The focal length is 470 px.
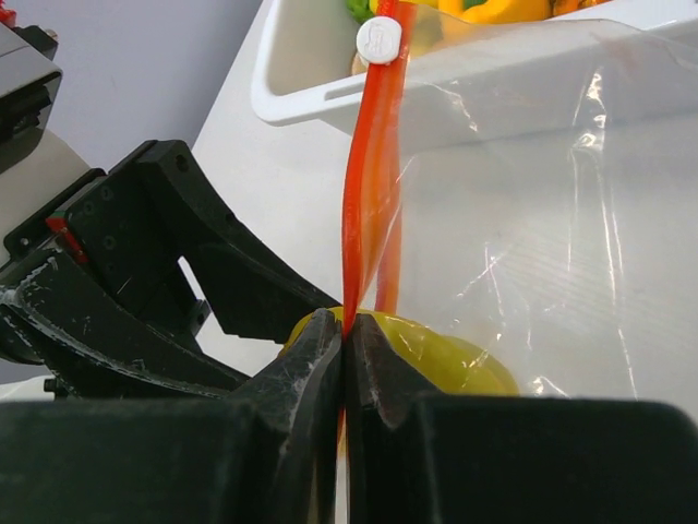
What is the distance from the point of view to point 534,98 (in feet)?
1.098

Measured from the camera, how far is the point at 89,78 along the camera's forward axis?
24.16 inches

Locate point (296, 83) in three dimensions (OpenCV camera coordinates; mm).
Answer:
(-45, -152, 398)

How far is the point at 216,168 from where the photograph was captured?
2.158 ft

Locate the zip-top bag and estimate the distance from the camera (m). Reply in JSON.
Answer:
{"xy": [613, 218], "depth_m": 0.328}

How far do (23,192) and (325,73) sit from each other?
319 mm

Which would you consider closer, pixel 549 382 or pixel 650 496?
pixel 650 496

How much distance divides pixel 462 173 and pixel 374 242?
0.970 ft

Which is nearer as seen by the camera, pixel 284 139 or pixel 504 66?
pixel 504 66

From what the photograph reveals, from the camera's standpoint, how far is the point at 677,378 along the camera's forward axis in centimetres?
28.4

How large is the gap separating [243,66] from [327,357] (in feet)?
2.198

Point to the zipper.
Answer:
(374, 164)

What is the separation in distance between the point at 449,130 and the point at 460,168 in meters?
0.035

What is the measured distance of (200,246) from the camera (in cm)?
20.1

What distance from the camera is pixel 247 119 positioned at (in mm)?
641

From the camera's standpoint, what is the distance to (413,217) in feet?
1.402

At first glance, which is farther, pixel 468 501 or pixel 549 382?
pixel 549 382

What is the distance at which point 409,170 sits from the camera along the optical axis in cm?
43.9

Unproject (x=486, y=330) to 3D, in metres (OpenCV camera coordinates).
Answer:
(0.107, 0.053, 0.364)
